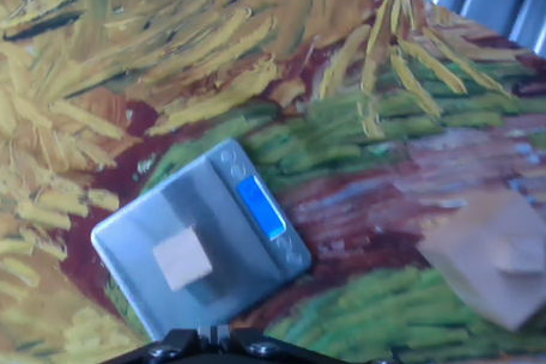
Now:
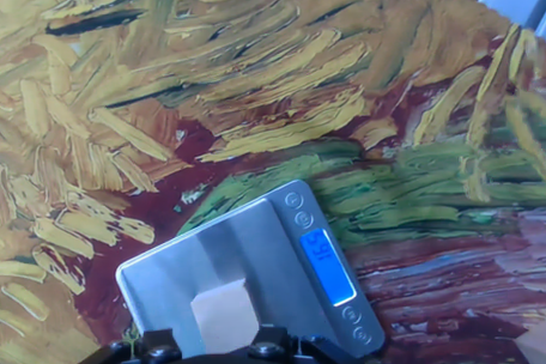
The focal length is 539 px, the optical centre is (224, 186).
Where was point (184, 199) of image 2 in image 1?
[140, 168]
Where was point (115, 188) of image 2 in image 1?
[81, 167]
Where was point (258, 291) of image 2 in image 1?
[206, 235]
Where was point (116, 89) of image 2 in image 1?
[70, 81]
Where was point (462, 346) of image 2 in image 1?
[375, 255]
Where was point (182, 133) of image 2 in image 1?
[131, 113]
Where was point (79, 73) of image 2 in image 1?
[36, 72]
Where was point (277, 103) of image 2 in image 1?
[206, 77]
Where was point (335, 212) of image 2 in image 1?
[264, 162]
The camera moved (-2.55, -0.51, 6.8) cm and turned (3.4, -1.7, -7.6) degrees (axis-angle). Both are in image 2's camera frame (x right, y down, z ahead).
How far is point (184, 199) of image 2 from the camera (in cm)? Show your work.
Same point in image 1: (140, 168)
Lens distortion: small
Corrected for the turn = (140, 168) rotated by (-3.4, 1.7, 7.6) degrees = (157, 190)
Shift in x = 157 − 184 = -27 px
Pixels from centre = 157 − 224 = -67 px
Depth = (focal length × move right − pixels from centre × move ahead) ÷ shift = (539 × (-2.55) − (-67) × 6.8) ÷ (-27) = (-1374.45 − (-455.6)) ÷ (-27) = -918.85 ÷ (-27) = 34.0 cm
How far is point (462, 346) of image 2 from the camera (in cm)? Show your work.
Same point in image 1: (375, 255)
Lens distortion: small
Corrected for the turn = (375, 255) rotated by (-3.4, 1.7, 7.6) degrees = (381, 309)
Shift in x = 381 − 462 = -81 px
Pixels from centre = 381 − 224 = 157 px
Depth = (focal length × move right − pixels from centre × move ahead) ÷ shift = (539 × (-2.55) − 157 × 6.8) ÷ (-81) = (-1374.45 − 1067.6) ÷ (-81) = -2442.05 ÷ (-81) = 30.1 cm
